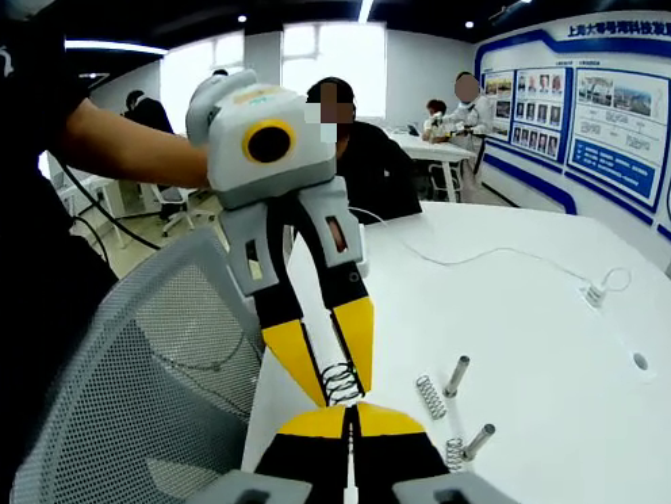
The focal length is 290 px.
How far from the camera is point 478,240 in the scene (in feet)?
2.004

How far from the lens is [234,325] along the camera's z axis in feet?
1.152

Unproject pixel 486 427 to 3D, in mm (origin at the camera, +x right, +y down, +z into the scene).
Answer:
(123, 143, 178)

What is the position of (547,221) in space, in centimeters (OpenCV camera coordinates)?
(68.8, -11.3, 74.4)

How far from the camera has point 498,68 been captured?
2999mm

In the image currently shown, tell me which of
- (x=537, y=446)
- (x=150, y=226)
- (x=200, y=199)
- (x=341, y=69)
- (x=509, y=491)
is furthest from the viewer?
(x=341, y=69)

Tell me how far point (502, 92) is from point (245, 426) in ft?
14.597

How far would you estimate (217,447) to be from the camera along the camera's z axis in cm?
24.4

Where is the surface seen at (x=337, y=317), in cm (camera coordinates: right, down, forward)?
(0.1, 3.8, 16.4)

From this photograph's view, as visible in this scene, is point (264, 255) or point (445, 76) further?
point (445, 76)

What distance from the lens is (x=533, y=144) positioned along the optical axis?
2598mm

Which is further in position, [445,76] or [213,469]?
[445,76]

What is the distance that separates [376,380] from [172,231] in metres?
2.974

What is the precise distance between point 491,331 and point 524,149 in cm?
352.7

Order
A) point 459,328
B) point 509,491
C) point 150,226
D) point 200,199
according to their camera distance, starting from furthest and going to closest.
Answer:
point 200,199 > point 150,226 > point 459,328 > point 509,491

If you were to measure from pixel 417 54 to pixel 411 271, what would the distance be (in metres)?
4.691

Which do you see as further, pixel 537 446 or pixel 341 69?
pixel 341 69

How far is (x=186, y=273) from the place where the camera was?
29.6 centimetres

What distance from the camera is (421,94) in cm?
398.1

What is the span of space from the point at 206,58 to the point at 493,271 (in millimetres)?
5320

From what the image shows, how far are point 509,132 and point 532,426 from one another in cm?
402.0

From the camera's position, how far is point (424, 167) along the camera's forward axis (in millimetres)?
2357

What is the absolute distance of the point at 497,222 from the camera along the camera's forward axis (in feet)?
2.336
